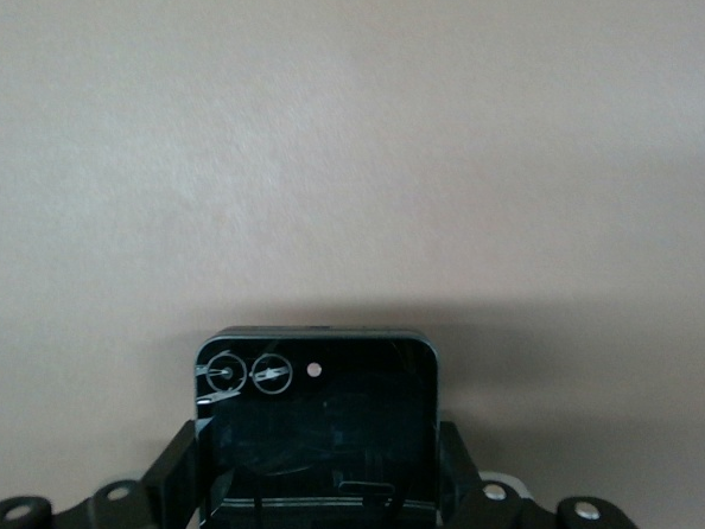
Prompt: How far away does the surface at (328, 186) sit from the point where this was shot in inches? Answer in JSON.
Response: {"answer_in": 6.7}

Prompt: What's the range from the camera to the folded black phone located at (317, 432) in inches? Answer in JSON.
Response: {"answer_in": 5.1}

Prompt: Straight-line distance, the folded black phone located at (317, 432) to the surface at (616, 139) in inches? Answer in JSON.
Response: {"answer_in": 6.0}

